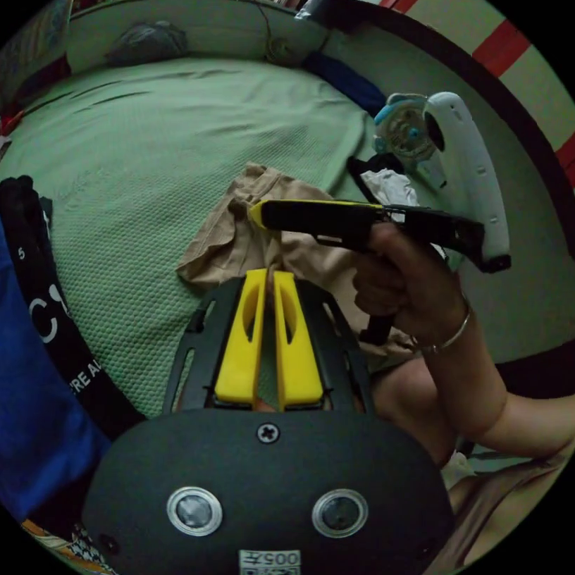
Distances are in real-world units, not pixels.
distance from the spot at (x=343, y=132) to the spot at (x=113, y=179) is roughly 76.8 cm
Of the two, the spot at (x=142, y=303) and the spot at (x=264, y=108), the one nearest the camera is the spot at (x=142, y=303).
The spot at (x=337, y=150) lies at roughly 52.9 cm from the camera.
